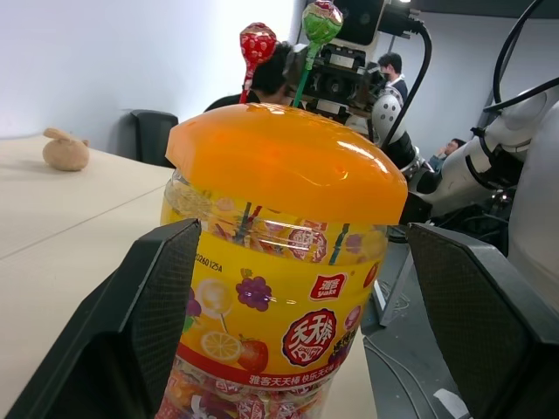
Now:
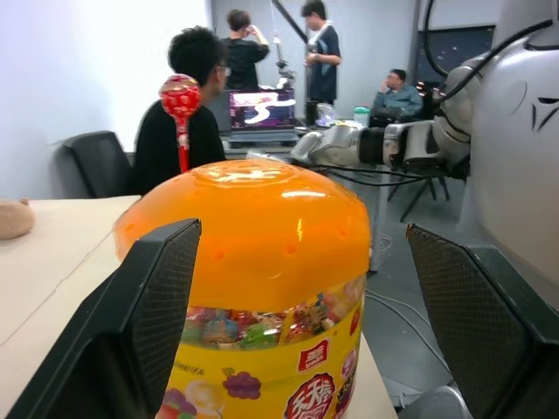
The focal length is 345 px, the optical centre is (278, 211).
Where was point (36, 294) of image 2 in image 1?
[70, 219]
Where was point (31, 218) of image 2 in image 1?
[86, 158]
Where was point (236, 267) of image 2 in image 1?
[286, 167]
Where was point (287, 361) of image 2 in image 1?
[303, 281]
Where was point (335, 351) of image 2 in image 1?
[347, 294]
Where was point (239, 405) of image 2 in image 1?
[244, 311]
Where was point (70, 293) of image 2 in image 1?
[100, 228]
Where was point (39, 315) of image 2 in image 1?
[68, 236]
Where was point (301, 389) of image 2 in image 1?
[306, 318]
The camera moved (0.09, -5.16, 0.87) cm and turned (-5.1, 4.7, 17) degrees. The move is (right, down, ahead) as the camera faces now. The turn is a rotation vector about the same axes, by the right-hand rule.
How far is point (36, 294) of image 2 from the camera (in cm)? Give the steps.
Same point in image 1: (70, 219)
Lens distortion: small
With the camera's turn undone = (70, 219) rotated by (5.1, -4.7, -17) degrees = (39, 256)
Shift in y = 256 - 294 = -38 px
Pixels from centre = 256 - 211 = 45 px
Depth = (focal length * move down - pixels from centre * move ahead) / shift = (345 * (-5.16) - 45 * 0.87) / (-38) = (-1780.2 - 39.15) / (-38) = -1819.35 / (-38) = 47.9 cm
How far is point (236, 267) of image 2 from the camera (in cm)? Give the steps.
Same point in image 1: (286, 167)
Lens distortion: small
With the camera's turn undone = (286, 167) rotated by (5.1, -4.7, -17) degrees = (240, 139)
Shift in y = 139 - 267 = -128 px
Pixels from centre = 139 - 211 = -72 px
Depth = (focal length * move down - pixels from centre * move ahead) / shift = (345 * (-5.16) - (-72) * 0.87) / (-128) = (-1780.2 - (-62.64)) / (-128) = -1717.56 / (-128) = 13.4 cm
